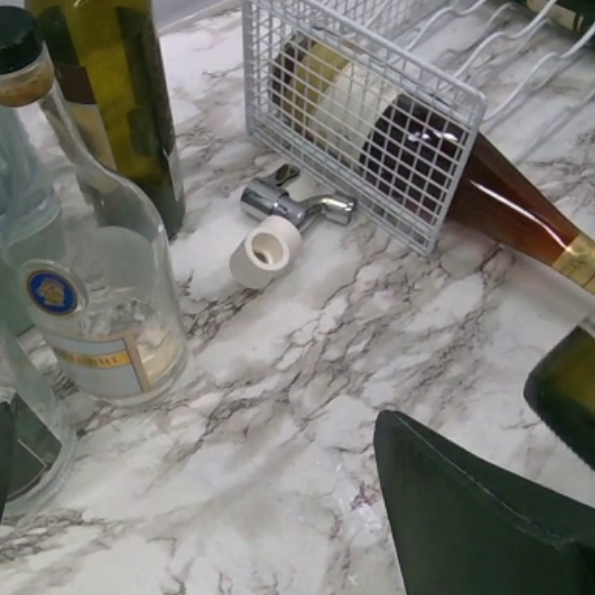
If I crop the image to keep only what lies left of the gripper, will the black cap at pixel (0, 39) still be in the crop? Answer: Yes.
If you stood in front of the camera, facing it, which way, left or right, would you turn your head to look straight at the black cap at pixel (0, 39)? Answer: Right.
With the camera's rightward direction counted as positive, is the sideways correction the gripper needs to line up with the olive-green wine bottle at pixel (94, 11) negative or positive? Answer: Negative.
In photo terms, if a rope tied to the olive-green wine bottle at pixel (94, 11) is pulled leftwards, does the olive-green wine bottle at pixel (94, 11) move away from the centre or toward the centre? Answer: Away from the centre.
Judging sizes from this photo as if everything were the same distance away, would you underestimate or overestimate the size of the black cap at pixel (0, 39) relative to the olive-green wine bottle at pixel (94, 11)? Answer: Overestimate.
